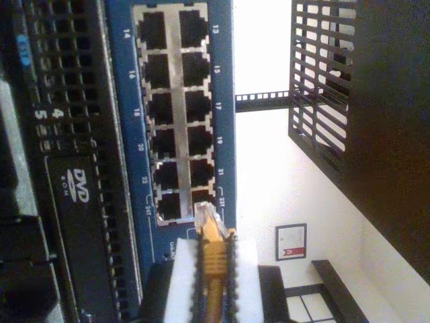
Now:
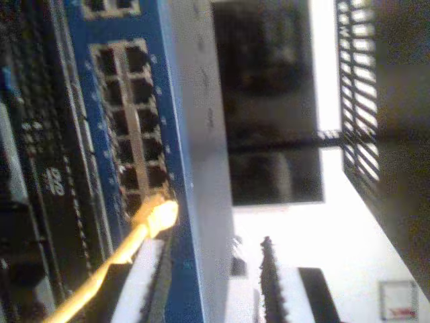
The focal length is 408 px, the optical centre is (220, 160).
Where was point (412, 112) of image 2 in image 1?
[403, 87]
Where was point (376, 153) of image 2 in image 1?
[343, 122]
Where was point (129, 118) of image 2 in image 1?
[175, 103]
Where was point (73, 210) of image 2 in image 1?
[101, 220]
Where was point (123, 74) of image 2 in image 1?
[173, 46]
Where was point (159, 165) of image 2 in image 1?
[206, 159]
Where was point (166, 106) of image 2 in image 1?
[224, 89]
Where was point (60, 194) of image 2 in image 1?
[84, 201]
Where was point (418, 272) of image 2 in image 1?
[396, 241]
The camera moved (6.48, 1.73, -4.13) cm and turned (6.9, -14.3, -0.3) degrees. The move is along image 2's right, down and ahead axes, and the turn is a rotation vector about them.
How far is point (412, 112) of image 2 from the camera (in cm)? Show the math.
In image 1: (403, 87)
Lens distortion: small
With the camera's turn undone = (403, 87) rotated by (-6.9, 14.3, 0.3) degrees = (540, 131)
Shift in x = 540 - 412 = 128 px
Pixels from centre = 540 - 220 = 320 px
Depth = (focal length × move right - pixels from centre × move ahead) / shift = (408 × 6.48 - 320 × (-4.13)) / 128 = (2643.84 - (-1321.6)) / 128 = 3965.44 / 128 = 31.0 cm
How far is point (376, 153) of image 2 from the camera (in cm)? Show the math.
In image 1: (343, 122)
Lens distortion: small
With the camera's turn undone = (343, 122) rotated by (-6.9, 14.3, 0.3) degrees = (465, 171)
Shift in x = 465 - 376 = 89 px
Pixels from centre = 465 - 220 = 245 px
Depth = (focal length × move right - pixels from centre × move ahead) / shift = (408 × 6.48 - 245 × (-4.13)) / 89 = (2643.84 - (-1011.85)) / 89 = 3655.69 / 89 = 41.1 cm
